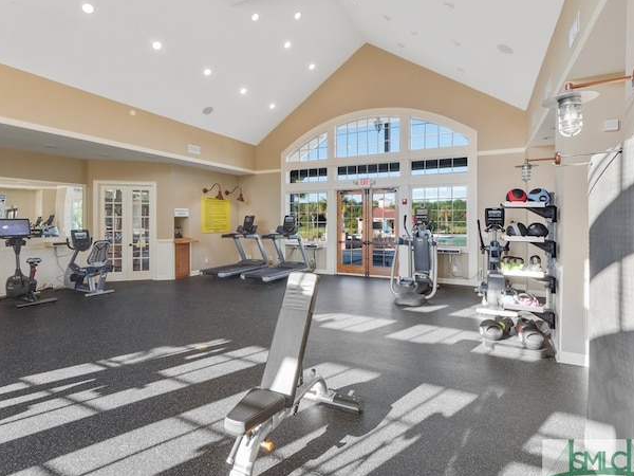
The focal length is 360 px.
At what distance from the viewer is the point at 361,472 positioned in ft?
6.73

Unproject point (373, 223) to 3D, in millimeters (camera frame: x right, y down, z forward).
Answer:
(1420, -361, 9011)

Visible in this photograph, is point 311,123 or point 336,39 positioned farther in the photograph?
point 311,123

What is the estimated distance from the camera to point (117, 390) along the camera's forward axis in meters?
3.05

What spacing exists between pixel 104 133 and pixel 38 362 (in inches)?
169

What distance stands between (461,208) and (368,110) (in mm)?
3282

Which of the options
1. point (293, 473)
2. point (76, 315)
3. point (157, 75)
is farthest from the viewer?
point (157, 75)

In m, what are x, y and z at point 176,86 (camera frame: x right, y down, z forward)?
(-2.72, -2.95, 6.97)

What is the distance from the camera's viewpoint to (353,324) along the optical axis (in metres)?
4.99

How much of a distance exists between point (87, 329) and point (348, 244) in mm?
6093

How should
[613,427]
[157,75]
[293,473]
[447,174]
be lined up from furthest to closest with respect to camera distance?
[447,174]
[157,75]
[293,473]
[613,427]

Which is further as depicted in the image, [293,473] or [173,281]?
[173,281]

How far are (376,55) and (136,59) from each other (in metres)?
5.37

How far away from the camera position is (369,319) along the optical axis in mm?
5209

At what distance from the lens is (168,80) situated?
266 inches

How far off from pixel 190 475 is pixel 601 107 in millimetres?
4466

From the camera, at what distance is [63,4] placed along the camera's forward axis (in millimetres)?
4772

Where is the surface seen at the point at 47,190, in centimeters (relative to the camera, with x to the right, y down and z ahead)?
(-587, -103, 784)

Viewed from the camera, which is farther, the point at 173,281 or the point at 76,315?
the point at 173,281

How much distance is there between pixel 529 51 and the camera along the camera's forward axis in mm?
4851

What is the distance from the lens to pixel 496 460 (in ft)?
7.03

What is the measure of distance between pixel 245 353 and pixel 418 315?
2.78m

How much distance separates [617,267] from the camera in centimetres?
133
